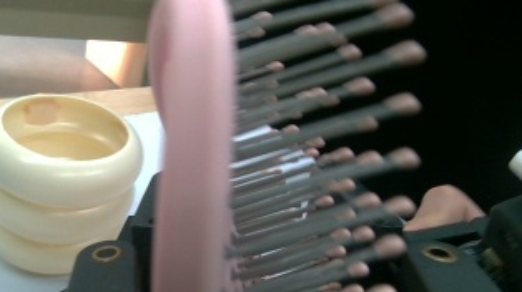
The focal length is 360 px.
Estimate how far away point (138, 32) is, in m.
1.709
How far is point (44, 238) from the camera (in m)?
0.231
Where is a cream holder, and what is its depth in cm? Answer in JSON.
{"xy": [59, 146], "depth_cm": 27.7}
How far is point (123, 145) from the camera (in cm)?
25.5
